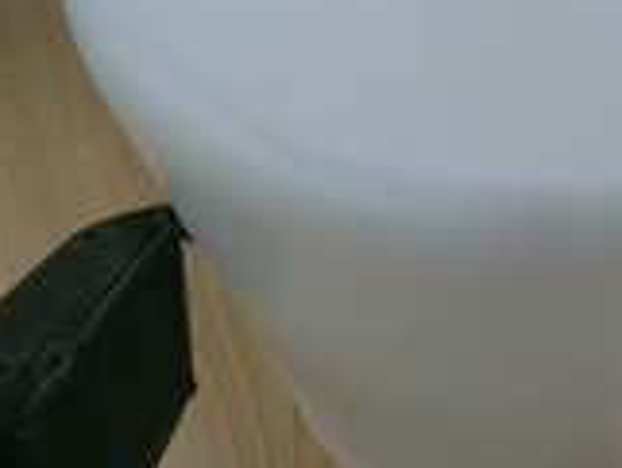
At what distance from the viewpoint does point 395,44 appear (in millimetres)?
60

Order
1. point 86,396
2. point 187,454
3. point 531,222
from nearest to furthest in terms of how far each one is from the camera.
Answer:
point 531,222 < point 86,396 < point 187,454

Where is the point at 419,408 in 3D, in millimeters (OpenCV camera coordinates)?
(13, 21, 100)

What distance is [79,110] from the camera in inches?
9.04

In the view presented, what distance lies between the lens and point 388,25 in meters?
0.060

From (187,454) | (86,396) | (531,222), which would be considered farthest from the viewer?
(187,454)

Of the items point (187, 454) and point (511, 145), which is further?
point (187, 454)

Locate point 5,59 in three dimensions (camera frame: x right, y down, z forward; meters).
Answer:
(-0.083, -0.048, 0.244)

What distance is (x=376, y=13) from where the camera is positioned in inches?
2.40

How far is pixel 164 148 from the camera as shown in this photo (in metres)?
0.066

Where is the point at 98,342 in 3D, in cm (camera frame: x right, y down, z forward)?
(-1.8, 0.9, 7.7)

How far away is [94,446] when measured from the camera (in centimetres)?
7.8

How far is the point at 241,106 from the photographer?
2.36 inches

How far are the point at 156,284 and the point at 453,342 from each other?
31 mm

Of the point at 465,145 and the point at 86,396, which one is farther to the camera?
the point at 86,396

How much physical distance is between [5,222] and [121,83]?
16.1 cm

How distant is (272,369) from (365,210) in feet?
0.421

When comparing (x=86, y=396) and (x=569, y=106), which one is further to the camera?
(x=86, y=396)

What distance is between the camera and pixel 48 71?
0.239 meters

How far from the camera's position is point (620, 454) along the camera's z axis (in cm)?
11.1

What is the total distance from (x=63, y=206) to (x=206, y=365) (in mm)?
59

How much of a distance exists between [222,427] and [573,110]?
13.7cm
